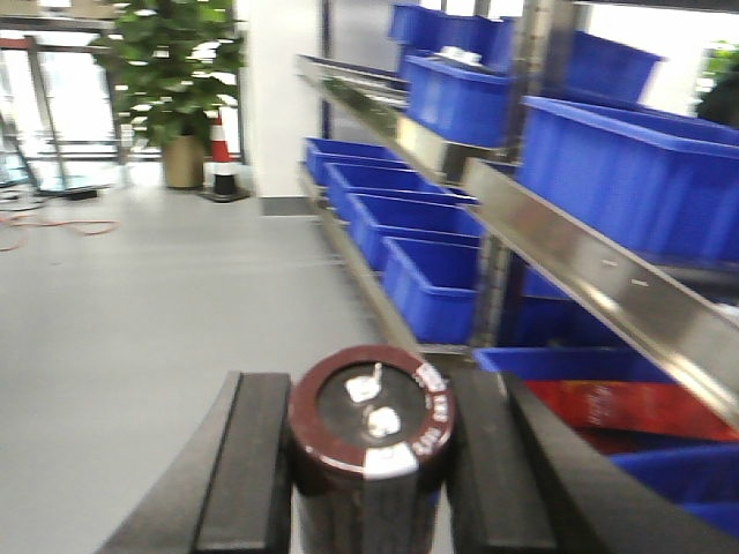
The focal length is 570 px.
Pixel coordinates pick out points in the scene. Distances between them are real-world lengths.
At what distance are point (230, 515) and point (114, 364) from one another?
200.4 cm

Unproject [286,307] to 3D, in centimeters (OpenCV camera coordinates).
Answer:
(-32.6, 19.6, 226.7)

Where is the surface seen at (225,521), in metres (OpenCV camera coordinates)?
(-0.019, 0.036, 0.078)

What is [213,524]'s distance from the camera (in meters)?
0.078

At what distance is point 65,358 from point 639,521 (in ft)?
6.962

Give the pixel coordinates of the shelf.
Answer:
[577, 260]

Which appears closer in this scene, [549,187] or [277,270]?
[549,187]

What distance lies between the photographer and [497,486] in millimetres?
88

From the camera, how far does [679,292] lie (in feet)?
2.154

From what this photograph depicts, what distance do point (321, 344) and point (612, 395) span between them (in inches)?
41.18

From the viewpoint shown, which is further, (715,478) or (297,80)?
(297,80)

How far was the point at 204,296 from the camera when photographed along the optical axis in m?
2.317

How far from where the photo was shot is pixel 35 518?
1.350 metres

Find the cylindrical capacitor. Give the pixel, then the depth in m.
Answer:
[370,433], 0.100 m

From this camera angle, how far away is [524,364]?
1291 millimetres

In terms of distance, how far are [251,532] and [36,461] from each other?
1734mm

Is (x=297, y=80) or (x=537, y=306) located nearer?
(x=537, y=306)

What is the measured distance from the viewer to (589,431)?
4.251ft

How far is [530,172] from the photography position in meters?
1.032
